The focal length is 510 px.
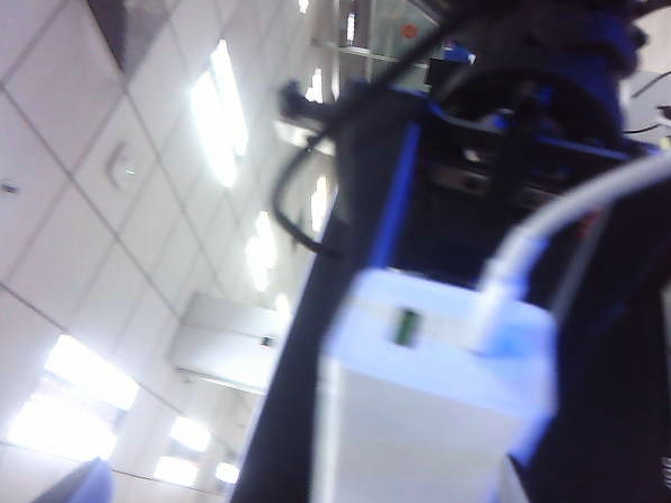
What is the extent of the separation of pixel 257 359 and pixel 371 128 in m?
2.652

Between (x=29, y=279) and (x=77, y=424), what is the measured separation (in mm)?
618

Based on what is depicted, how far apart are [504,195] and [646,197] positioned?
49 mm

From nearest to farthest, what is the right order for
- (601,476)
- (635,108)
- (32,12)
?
(601,476)
(635,108)
(32,12)

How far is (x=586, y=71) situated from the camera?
0.546 ft

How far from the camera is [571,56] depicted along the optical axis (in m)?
0.169

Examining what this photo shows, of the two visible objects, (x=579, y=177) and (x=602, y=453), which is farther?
(x=602, y=453)

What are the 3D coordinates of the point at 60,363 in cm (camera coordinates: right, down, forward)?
(-91.8, 37.6, 174.6)

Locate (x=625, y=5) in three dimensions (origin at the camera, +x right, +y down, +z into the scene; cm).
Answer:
(11.0, -9.4, 19.2)

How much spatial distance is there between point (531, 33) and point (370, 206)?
9.0 centimetres

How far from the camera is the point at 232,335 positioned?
277.5 cm

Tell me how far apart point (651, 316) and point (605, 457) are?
0.434ft

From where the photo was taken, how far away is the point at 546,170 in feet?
0.553

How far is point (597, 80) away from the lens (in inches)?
6.57

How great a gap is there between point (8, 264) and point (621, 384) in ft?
5.198

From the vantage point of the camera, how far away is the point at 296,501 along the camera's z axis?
35.1cm

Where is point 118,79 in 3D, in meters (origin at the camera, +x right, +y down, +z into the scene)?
(-0.761, -0.606, 1.843)

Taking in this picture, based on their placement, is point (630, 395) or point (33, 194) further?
point (33, 194)

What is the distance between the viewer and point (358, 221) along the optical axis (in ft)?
0.472

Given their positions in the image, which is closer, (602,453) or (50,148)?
(602,453)

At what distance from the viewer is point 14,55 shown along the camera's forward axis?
1396 millimetres

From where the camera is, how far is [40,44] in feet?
4.800

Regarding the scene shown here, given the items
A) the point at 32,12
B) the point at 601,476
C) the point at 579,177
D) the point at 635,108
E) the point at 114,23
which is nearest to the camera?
the point at 579,177
